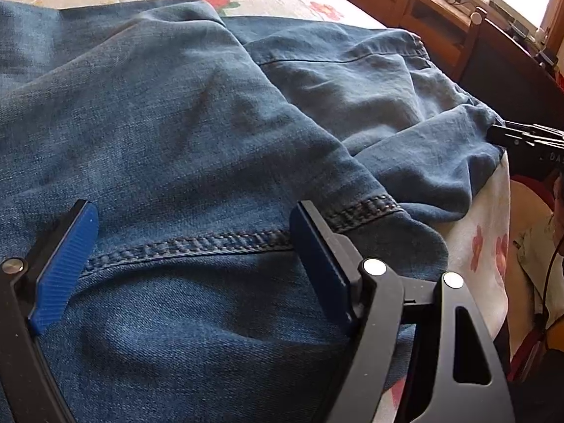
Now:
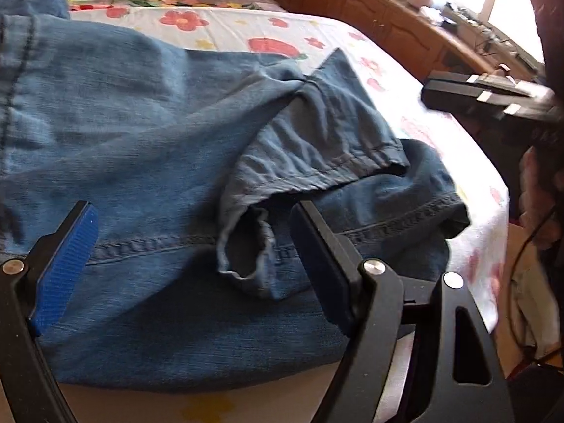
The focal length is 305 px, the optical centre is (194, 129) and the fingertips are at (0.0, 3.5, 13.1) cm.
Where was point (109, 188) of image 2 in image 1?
out of view
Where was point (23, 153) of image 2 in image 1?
out of view
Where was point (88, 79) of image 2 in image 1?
out of view
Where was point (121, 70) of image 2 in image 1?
out of view
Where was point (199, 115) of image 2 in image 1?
[32, 83]
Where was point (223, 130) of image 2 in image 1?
[78, 100]
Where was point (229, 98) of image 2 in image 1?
[85, 54]
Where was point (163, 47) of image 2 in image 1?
[19, 9]
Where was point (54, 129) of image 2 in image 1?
out of view
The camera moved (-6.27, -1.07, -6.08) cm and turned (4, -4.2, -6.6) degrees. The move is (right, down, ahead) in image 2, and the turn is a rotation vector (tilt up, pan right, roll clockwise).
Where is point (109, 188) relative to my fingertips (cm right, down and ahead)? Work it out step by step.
In image 1: out of view, so can't triangulate
Depth by eye ≈ 15.0 cm
Right of the camera ≈ -4.3 cm
Down from the camera ≈ 3.0 cm
Offset = (right, down, depth) − fingertips = (-4.3, 3.0, 15.0) − (0.0, 3.5, 13.1) = (-4.3, -0.5, 1.9) cm
Between the fingers? no
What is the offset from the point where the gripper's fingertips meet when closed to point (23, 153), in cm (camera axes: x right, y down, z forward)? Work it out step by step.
In image 1: out of view, so can't triangulate
Depth by eye ≈ 15.6 cm
Right of the camera ≈ -9.9 cm
Down from the camera ≈ 1.4 cm
Offset = (right, down, depth) − fingertips = (-9.9, 1.4, 15.6) − (0.0, 3.5, 13.1) = (-9.9, -2.1, 2.5) cm
Between the fingers? no
